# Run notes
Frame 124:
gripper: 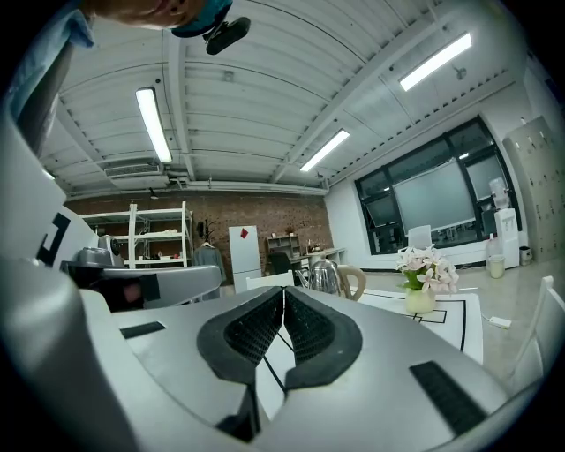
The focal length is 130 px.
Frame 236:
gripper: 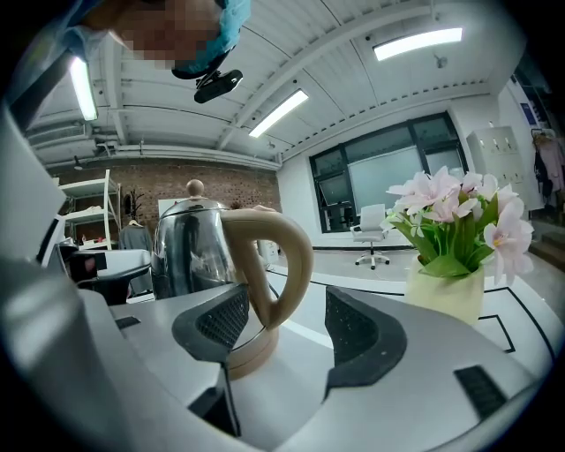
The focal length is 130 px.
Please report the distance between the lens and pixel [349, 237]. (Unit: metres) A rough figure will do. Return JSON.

{"result_m": 2.9}

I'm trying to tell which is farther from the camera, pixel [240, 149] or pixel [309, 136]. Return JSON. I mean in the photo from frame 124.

{"result": "pixel [240, 149]"}

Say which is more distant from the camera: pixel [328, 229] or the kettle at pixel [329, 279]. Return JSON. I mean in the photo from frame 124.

{"result": "pixel [328, 229]"}

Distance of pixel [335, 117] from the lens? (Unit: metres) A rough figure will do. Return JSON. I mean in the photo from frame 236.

{"result_m": 2.3}

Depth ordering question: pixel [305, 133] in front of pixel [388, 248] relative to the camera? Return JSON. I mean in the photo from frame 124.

{"result": true}

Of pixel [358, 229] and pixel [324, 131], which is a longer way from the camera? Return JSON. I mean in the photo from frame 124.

{"result": "pixel [358, 229]"}

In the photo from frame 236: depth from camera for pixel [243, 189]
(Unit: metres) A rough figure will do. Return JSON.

{"result_m": 3.2}

